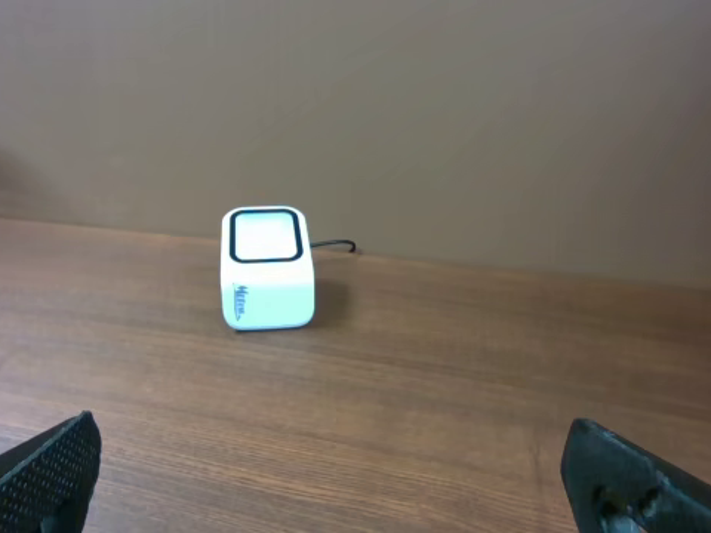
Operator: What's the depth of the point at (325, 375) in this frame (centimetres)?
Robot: Estimated at 41.6 cm.
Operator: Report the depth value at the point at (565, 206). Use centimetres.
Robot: Somewhere near 58.7 cm.
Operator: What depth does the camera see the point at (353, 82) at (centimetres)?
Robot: Close to 56.1 cm.
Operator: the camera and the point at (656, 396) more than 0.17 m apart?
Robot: yep
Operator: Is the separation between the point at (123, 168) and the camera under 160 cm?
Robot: yep
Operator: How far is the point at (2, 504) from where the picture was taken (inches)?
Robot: The camera is 2.6 in from the point at (2, 504).
